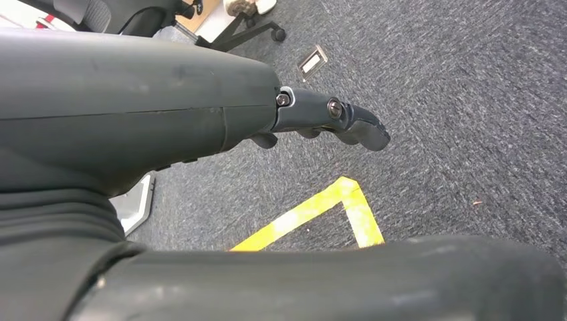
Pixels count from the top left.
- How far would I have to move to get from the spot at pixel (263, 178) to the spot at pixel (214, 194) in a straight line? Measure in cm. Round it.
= 26
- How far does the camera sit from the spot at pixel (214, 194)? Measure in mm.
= 1128
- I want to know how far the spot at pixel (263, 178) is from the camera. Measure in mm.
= 983
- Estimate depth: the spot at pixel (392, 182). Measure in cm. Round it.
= 70
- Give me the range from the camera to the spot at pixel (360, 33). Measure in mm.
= 891
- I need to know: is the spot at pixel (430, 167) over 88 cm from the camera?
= no
